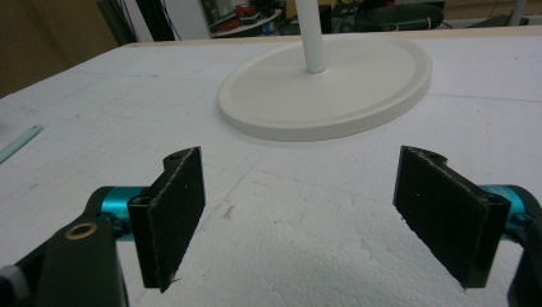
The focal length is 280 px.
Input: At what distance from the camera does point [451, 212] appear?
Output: The camera is 2.8 in from point [451, 212].
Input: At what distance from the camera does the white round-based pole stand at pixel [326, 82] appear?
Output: The camera is 9.9 in from the white round-based pole stand at pixel [326, 82].
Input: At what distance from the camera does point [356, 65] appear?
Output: The camera is 10.4 in from point [356, 65].
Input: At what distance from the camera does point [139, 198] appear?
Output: The camera is 2.7 in from point [139, 198].
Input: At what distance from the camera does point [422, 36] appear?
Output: The camera is 12.4 in from point [422, 36].
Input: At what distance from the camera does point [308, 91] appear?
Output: The camera is 9.7 in from point [308, 91].
